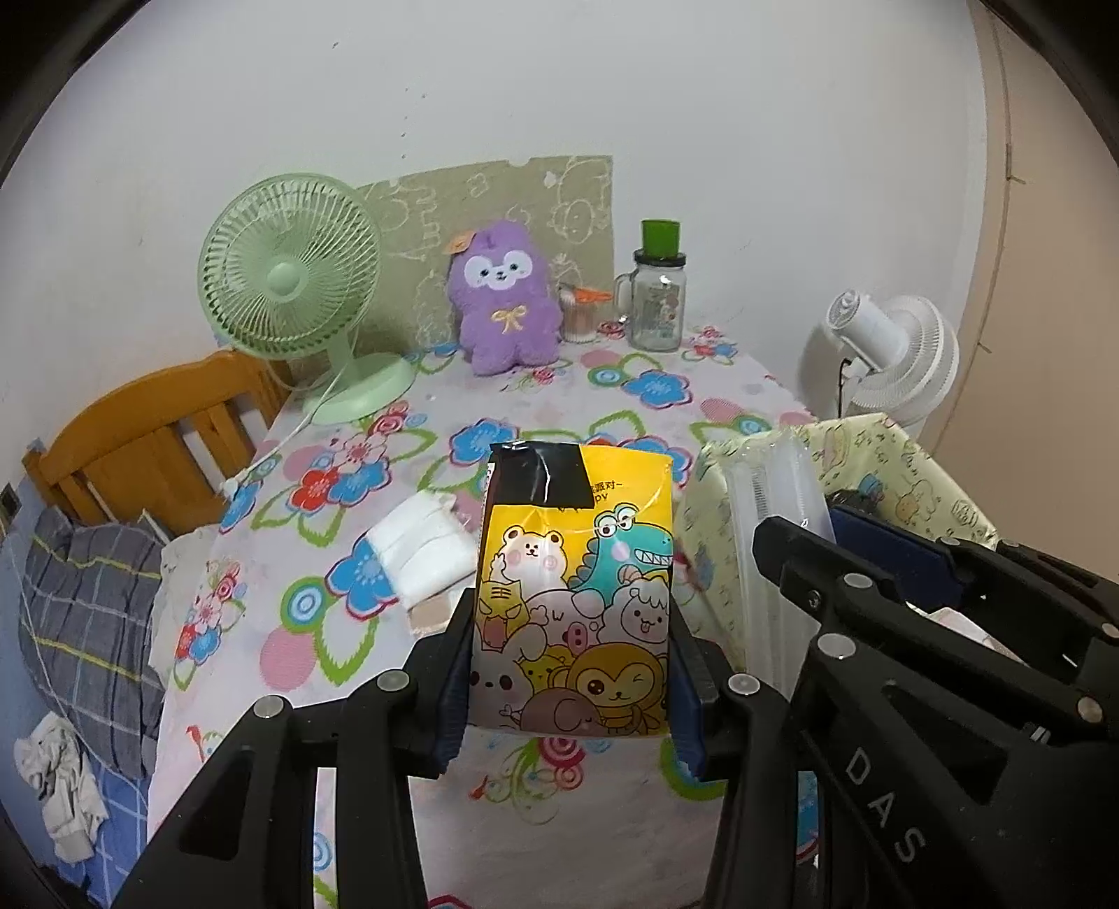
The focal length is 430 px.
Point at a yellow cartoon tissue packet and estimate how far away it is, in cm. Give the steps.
Pixel: (568, 654)
Edge pixels: (476, 586), (668, 592)
Size in pixels = sqrt((668 - 476)^2 + (592 - 586)^2) = 192 px
Physical size ≈ 4.5 cm
Depth = focal length * physical size / size in pixels = 430 * 4.5 / 192 = 10.1 cm
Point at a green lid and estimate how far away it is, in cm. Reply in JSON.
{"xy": [658, 235], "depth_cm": 47.7}
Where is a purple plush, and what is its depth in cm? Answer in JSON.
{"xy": [499, 282], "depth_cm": 51.0}
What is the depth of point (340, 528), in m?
0.360
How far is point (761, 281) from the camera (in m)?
0.676
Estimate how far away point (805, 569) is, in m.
0.094
